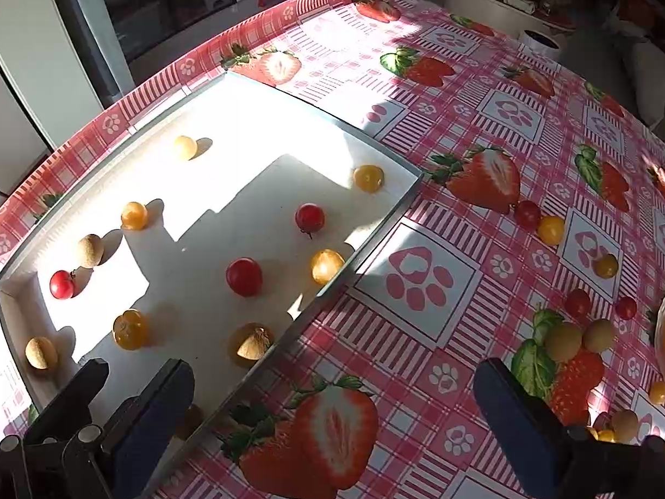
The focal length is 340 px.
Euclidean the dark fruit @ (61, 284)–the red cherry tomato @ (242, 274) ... 0.143 m
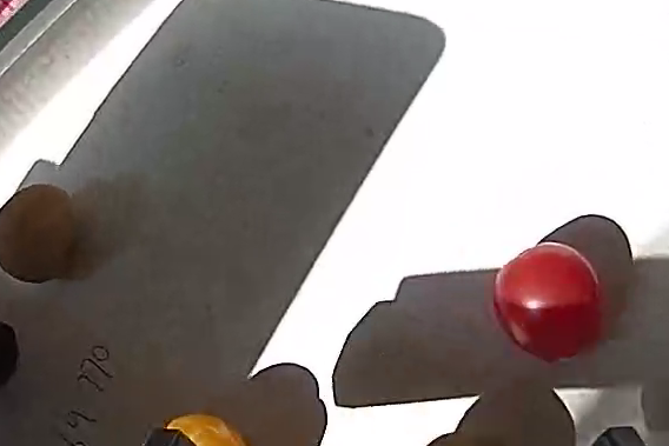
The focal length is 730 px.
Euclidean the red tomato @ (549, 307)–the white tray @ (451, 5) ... 0.096 m
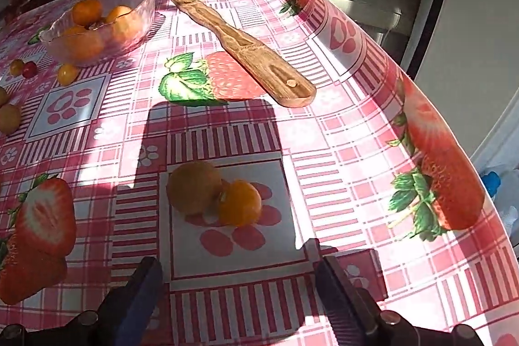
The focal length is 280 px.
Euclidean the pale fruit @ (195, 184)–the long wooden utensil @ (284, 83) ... 0.103 m
